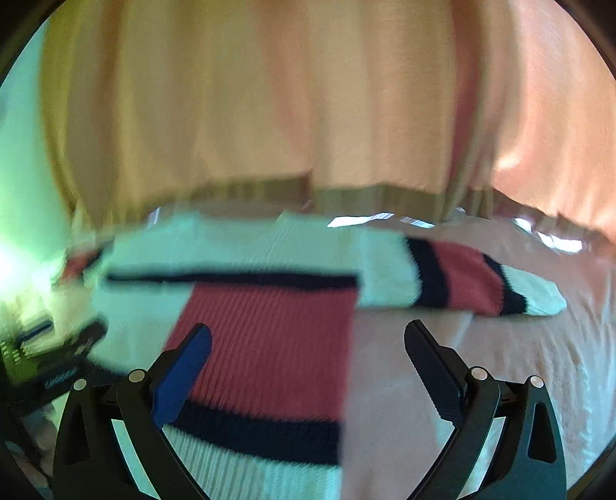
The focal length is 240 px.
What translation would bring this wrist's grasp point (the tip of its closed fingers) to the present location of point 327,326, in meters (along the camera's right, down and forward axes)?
(0.022, 0.037, 0.105)

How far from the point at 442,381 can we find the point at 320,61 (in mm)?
432

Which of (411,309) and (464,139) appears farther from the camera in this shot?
(464,139)

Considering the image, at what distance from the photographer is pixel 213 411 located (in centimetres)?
16.0

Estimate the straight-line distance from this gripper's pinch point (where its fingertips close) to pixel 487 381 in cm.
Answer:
9.7

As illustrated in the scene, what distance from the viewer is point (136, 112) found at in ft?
1.130

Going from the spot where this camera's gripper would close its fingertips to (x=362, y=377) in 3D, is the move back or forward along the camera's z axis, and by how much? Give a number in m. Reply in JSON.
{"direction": "forward", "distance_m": 0.051}

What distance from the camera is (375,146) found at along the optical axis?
389mm

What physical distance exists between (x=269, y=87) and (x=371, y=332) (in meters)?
0.441

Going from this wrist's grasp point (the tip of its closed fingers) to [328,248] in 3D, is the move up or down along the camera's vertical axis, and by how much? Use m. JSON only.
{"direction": "up", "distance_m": 0.045}

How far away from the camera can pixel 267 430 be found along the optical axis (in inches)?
5.84

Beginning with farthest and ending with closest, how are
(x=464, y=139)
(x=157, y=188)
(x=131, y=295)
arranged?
(x=157, y=188) > (x=464, y=139) > (x=131, y=295)

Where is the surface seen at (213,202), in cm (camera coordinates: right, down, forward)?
(-21.6, -12.3, 52.2)

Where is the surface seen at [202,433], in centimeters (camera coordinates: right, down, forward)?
(-8.5, 14.8, 14.1)

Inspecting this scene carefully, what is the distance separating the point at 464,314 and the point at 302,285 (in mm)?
201

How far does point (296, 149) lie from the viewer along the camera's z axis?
45.1 centimetres

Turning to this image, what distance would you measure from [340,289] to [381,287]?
1.99 inches

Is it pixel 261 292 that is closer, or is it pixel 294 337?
pixel 294 337

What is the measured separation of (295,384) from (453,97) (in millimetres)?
523

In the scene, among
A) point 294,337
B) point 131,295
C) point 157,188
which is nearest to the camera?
point 294,337

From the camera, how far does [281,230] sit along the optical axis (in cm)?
41.3

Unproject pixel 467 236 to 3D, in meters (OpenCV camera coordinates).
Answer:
(0.306, -0.033, 0.370)

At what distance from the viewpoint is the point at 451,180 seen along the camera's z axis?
0.409m

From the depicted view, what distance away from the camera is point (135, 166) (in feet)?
1.372

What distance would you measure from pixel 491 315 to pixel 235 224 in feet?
1.466

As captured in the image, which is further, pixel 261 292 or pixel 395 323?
pixel 261 292

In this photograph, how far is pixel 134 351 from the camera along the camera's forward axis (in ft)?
0.660
